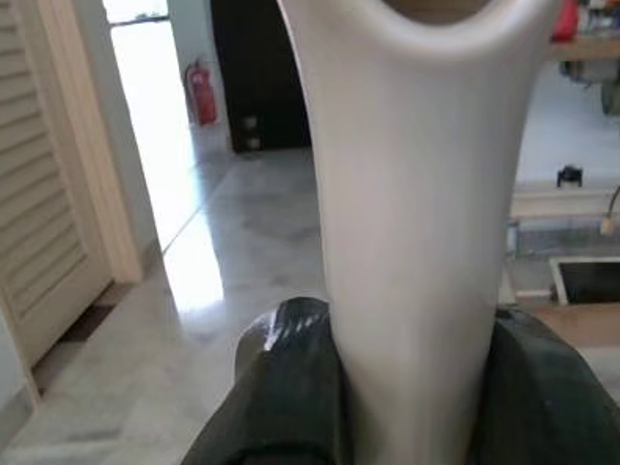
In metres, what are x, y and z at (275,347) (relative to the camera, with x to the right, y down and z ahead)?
(-0.004, 0.015, 0.082)

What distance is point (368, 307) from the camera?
7.4 cm

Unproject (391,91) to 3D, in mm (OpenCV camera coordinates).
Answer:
(8, -13, 62)

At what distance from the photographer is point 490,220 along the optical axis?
0.069 meters

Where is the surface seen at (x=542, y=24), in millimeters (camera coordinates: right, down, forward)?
(22, -20, 62)

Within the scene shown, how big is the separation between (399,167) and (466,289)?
17 millimetres

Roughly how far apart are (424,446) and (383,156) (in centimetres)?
4.2

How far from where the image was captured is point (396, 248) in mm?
69

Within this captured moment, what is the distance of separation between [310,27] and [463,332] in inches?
1.49

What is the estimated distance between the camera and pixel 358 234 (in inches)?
2.78

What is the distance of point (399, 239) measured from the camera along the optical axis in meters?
0.068

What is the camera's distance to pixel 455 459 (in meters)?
0.087

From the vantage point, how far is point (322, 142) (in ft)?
0.231

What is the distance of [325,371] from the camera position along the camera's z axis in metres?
0.077

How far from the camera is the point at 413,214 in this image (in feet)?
0.218

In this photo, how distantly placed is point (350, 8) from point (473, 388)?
49 mm
